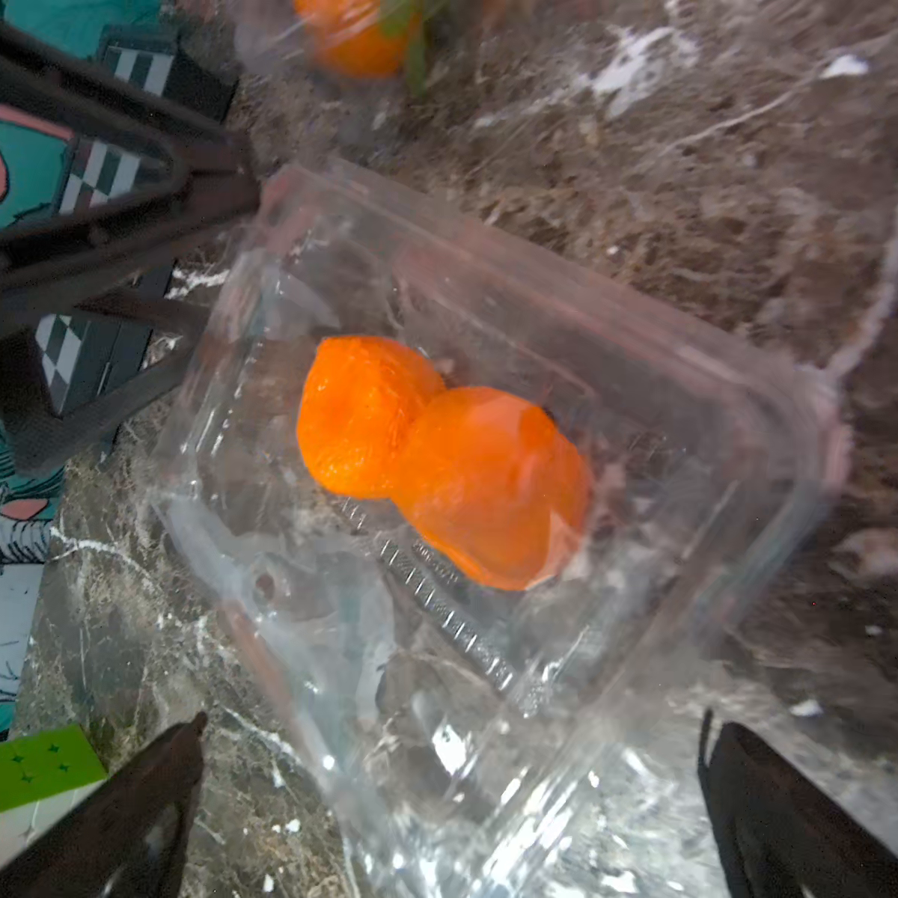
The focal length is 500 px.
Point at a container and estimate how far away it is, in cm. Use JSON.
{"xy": [455, 697], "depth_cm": 18.2}
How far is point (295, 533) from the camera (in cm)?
24.0
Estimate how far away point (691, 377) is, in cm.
15.0
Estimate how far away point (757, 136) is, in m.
0.147
